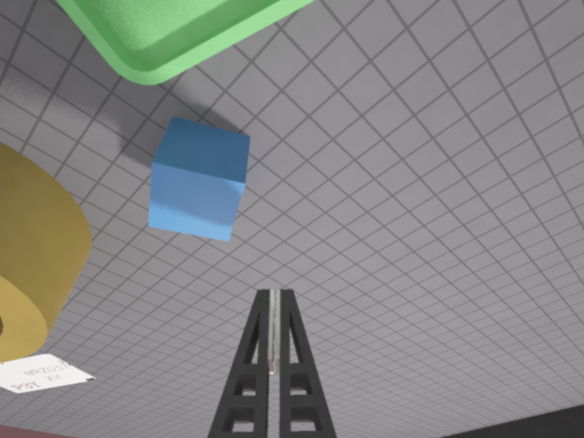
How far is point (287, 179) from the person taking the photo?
152 mm

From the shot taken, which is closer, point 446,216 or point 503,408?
point 446,216

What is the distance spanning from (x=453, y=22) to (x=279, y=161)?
7.7cm

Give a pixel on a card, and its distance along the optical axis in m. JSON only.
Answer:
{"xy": [37, 373], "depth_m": 0.286}

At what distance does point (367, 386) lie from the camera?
32.8 cm

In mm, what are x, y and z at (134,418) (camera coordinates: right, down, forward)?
(-171, 216, 375)

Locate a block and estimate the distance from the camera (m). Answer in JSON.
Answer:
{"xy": [198, 179], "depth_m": 0.114}

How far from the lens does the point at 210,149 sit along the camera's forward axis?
0.122 metres

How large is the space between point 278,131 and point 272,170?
19mm

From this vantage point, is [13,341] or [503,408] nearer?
[13,341]

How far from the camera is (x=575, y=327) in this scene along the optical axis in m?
0.256

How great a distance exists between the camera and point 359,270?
0.657ft

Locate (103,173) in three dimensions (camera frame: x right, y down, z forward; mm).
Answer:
(-81, -19, 148)

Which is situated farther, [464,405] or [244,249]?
[464,405]

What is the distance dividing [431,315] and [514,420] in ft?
0.995

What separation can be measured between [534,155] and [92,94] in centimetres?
17.7

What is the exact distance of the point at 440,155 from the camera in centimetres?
14.6

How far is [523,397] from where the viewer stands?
1.185ft

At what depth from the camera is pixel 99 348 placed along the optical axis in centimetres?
25.9
